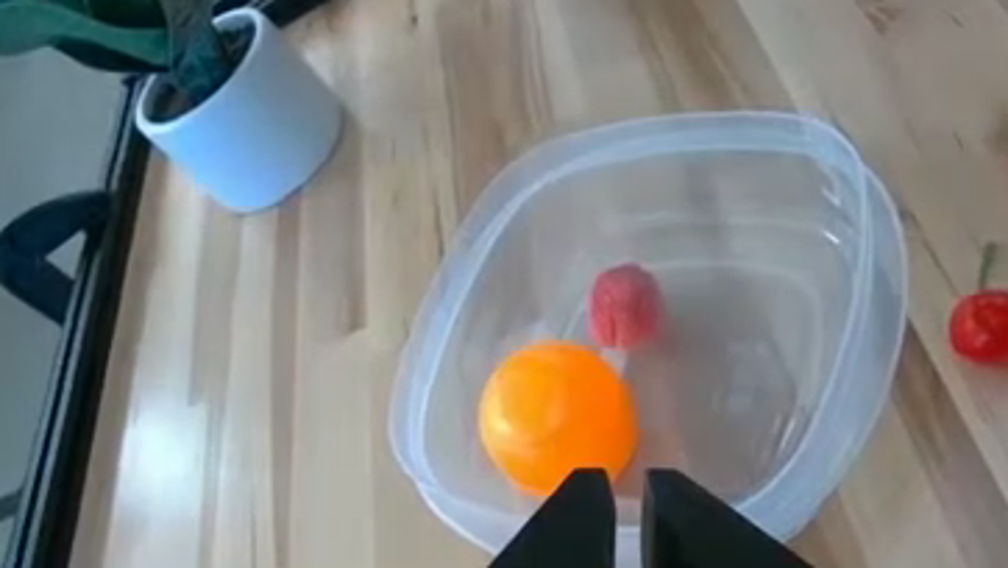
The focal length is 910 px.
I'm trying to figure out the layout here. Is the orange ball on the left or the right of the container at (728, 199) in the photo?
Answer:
left
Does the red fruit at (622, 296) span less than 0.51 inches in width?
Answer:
no
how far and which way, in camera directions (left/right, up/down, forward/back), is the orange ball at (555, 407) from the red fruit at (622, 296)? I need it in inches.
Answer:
left: 1.0 inches, down: 1.6 inches, back: 2.1 inches
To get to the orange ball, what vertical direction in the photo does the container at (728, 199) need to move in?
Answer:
down
